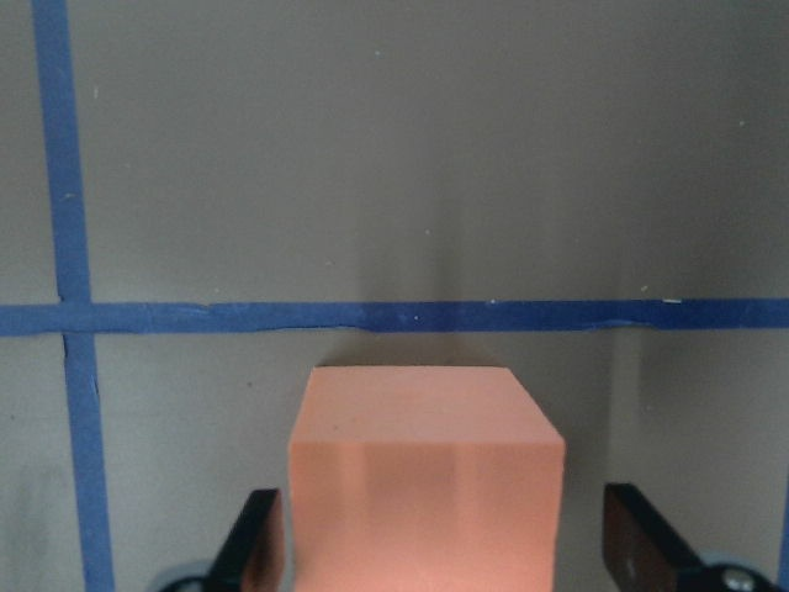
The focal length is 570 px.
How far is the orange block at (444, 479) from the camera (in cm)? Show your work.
Real size ≈ 6.0 cm
Endpoints: (290, 479), (561, 479)
Size in the image = 561 - 290 = 271 px
Depth = focal length · real size / size in the image = 570 · 6.0 / 271 = 12.6 cm
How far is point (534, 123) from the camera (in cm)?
17.3
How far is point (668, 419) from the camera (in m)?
0.19
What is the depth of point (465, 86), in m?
0.17
